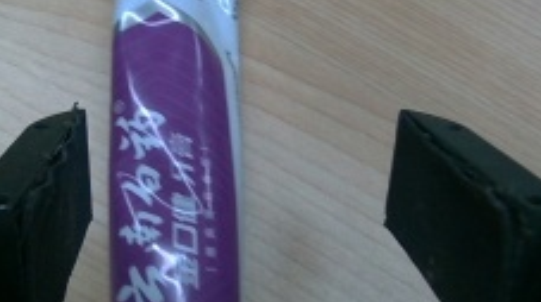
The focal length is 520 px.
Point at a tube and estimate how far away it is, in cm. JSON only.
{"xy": [175, 184], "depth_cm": 12.6}
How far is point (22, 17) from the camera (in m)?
0.17
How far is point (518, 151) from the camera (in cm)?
15.9
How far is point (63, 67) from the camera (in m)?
0.16
